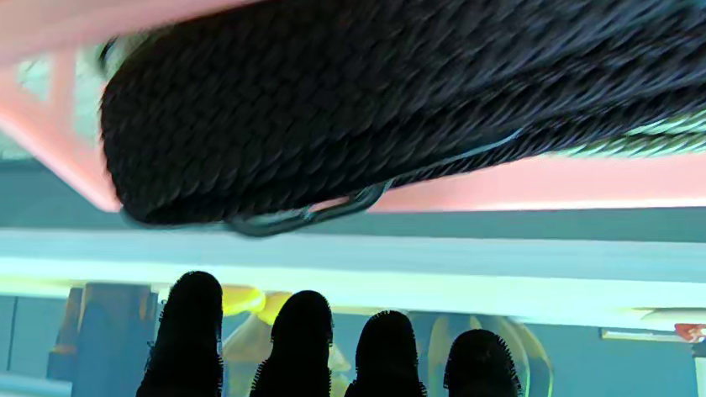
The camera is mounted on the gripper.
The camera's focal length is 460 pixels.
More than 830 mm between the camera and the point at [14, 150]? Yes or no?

no

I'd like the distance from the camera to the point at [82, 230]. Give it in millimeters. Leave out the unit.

445

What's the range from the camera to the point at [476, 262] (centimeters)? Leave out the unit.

41.2

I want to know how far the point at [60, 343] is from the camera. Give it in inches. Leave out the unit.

16.5

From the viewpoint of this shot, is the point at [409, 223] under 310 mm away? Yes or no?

no

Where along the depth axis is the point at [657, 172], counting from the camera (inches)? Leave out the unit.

6.1

